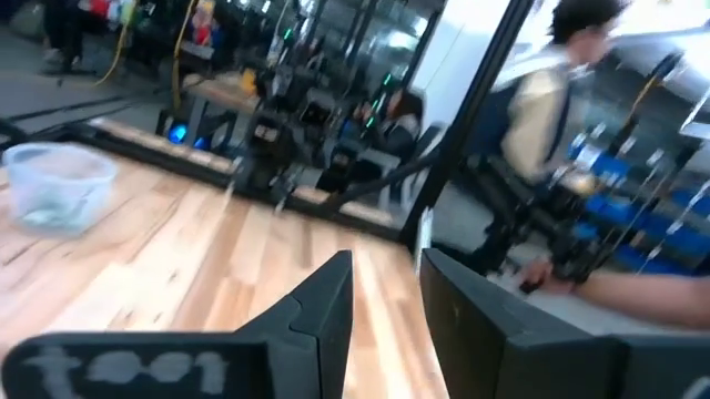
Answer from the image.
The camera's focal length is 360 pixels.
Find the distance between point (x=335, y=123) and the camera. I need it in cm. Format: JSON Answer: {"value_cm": 62.8}
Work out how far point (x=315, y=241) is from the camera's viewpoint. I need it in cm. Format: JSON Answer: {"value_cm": 71.7}
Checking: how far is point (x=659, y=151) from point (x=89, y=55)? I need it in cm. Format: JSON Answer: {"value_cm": 589.0}
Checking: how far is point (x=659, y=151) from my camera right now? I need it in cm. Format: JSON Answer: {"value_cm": 355.2}
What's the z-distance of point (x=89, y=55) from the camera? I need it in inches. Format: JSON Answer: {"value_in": 145.0}
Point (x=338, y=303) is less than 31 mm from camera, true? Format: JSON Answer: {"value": false}
